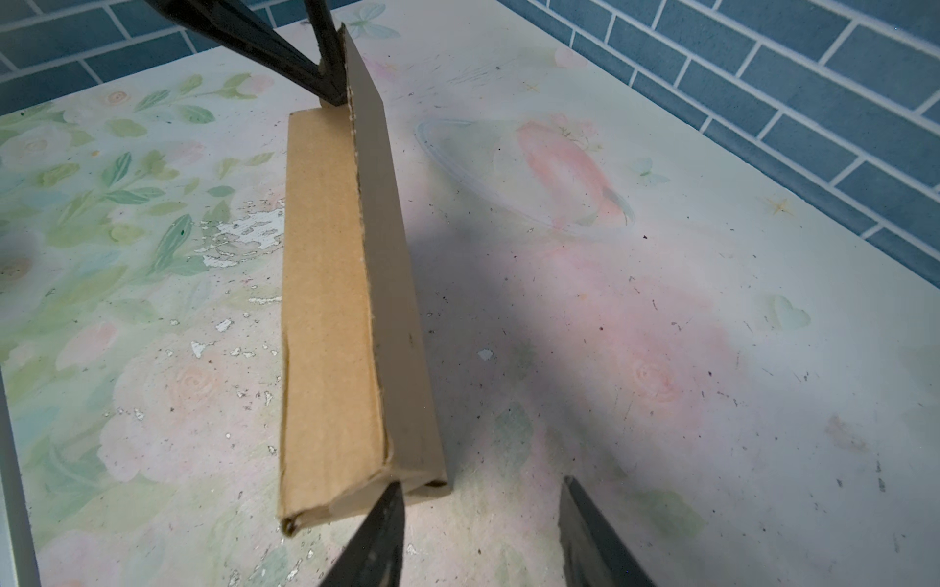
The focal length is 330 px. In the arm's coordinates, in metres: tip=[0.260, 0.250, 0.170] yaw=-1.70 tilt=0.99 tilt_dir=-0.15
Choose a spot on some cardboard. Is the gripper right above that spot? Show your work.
Cardboard: at (360, 437)
Going straight down, the gripper lands at: (467, 506)
Offset right in the image ~ -0.033 m
Offset up in the image ~ 0.015 m
Image right, in the arm's axes = (cos(yaw), sin(yaw)) = (cos(-1.70), sin(-1.70)) = (-0.129, -0.992)
Image up, in the arm's axes = (-sin(yaw), cos(yaw)) = (0.992, -0.129)
Move = offset right * image right + offset up * image up = -0.033 * (-0.129, -0.992) + 0.015 * (0.992, -0.129) = (0.019, 0.031) m
Target = tip + move = (0.260, 0.250) + (0.019, 0.031) = (0.279, 0.281) m
Distance to move = sqrt(0.019**2 + 0.031**2) = 0.036 m
Lined up (within 0.02 m)? 0.036 >= 0.02, so no
